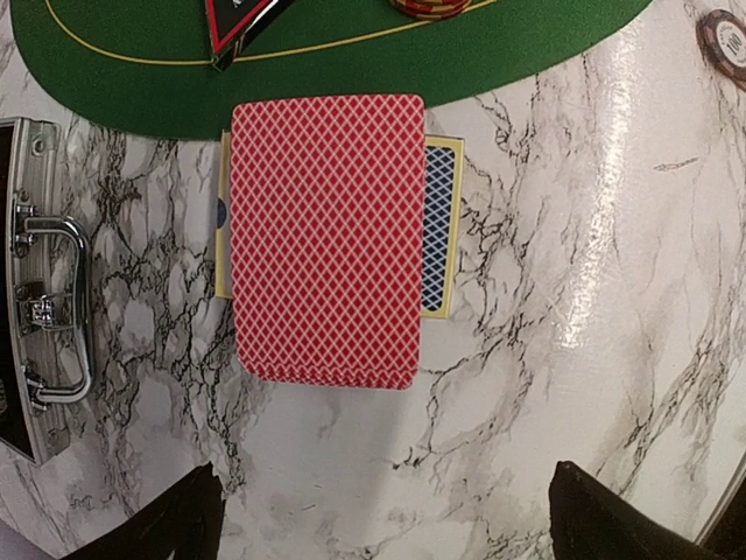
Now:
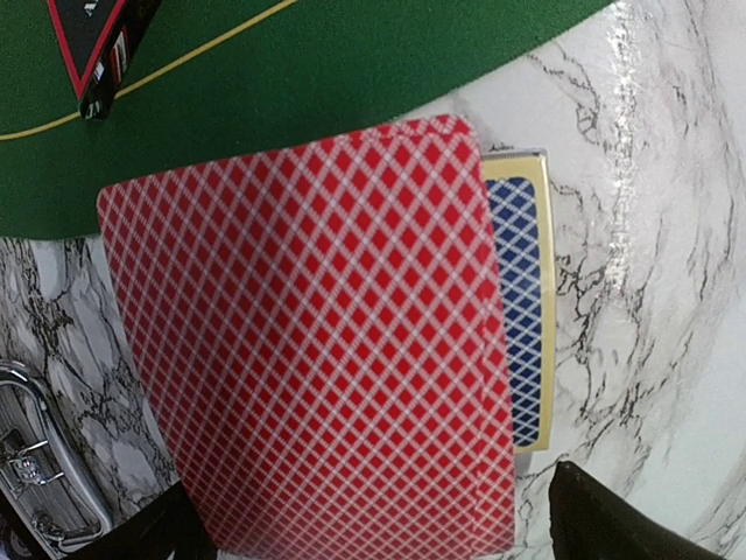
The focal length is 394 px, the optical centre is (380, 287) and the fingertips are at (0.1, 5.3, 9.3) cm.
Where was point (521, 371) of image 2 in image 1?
[433, 265]
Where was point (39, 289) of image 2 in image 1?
[119, 170]
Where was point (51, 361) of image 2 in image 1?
[104, 227]
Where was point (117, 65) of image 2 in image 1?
[240, 43]
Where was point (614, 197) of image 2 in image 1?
[512, 183]
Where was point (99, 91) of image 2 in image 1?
[226, 54]
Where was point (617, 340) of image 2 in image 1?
[506, 275]
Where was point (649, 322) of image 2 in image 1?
[530, 269]
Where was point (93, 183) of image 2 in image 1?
[200, 107]
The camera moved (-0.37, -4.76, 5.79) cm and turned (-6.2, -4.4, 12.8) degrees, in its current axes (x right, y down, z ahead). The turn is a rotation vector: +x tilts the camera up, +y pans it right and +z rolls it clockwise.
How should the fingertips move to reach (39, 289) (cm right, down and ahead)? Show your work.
In image 1: (119, 170)
Lens distortion: too large to triangulate
Depth ≈ 10.7 cm
Right of the camera ≈ -12.5 cm
Down from the camera ≈ 0.1 cm
From the fingertips = (right, down, depth) - fingertips = (-12.5, 0.1, 10.7) - (0.1, 5.3, 9.3) = (-12.6, -5.2, 1.4) cm
Between the fingers? no
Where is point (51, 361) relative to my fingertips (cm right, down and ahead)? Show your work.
In image 1: (104, 227)
Lens distortion: too large to triangulate
Depth ≈ 11.6 cm
Right of the camera ≈ -12.9 cm
Down from the camera ≈ 2.9 cm
From the fingertips = (right, down, depth) - fingertips = (-12.9, 2.9, 11.6) - (0.1, 5.3, 9.3) = (-13.0, -2.4, 2.3) cm
Between the fingers? no
